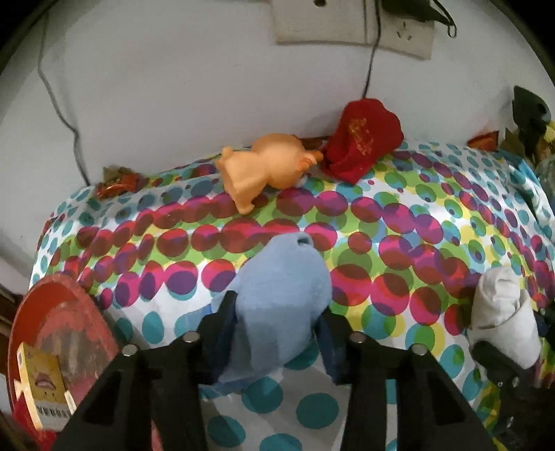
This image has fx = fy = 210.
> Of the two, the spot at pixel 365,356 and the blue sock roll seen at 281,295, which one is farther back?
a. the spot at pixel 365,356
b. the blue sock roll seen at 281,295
b
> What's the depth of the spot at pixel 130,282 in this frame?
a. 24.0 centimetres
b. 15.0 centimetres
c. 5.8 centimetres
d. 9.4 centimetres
b
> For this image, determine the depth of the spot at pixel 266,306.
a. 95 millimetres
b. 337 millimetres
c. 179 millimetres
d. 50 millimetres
a
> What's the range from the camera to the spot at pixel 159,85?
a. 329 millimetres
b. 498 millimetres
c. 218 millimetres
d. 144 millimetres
d
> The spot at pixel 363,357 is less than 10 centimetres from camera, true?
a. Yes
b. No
a
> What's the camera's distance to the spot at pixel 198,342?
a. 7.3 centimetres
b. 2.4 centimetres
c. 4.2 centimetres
a
